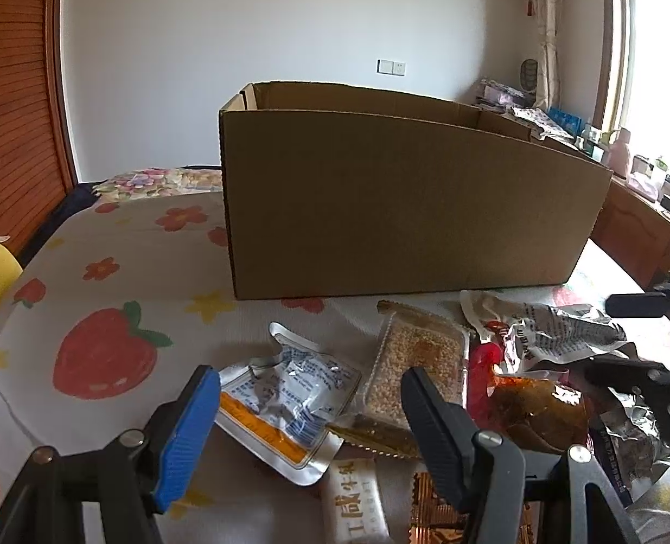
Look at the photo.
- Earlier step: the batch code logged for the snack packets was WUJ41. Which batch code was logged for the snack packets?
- The batch code logged for the snack packets was WUJ41.
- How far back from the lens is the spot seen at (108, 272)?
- Relative to the camera, the spot seen at (108, 272) sits at a depth of 227 millimeters.
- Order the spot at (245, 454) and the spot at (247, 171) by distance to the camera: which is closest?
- Looking at the spot at (245, 454) and the spot at (247, 171), the camera sits closer to the spot at (245, 454).
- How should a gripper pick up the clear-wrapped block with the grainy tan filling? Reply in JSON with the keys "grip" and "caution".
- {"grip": "close gently on its two opposite sides", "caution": "avoid squeezing hard, as the contents may crumble"}
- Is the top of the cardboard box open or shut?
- Open at the top
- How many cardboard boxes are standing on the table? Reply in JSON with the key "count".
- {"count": 1}
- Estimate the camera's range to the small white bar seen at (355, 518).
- The estimated depth of the small white bar seen at (355, 518) from the camera is 99 millimeters.
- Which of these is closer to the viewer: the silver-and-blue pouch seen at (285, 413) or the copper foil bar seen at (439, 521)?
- Between the silver-and-blue pouch seen at (285, 413) and the copper foil bar seen at (439, 521), the lens is nearest to the copper foil bar.
